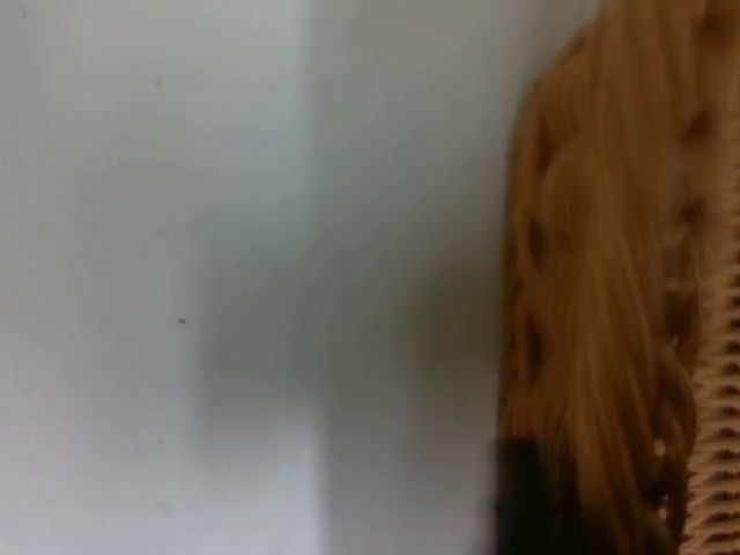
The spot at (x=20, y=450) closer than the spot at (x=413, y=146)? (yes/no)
Yes
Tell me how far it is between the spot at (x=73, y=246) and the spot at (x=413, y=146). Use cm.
6.9
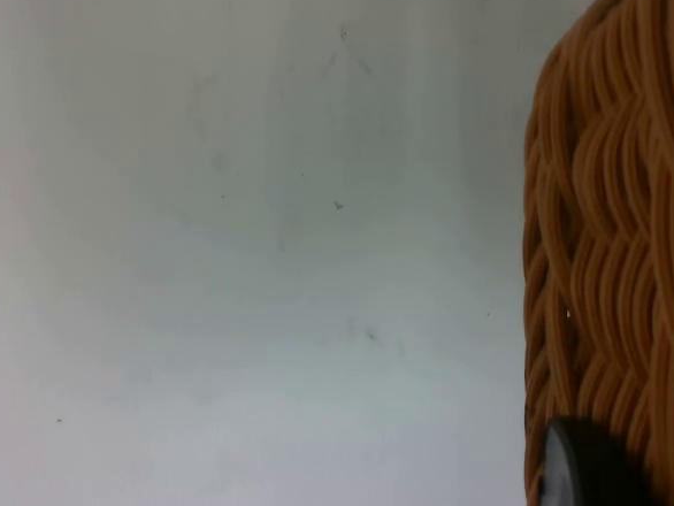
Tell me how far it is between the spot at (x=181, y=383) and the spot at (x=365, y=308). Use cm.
8.4
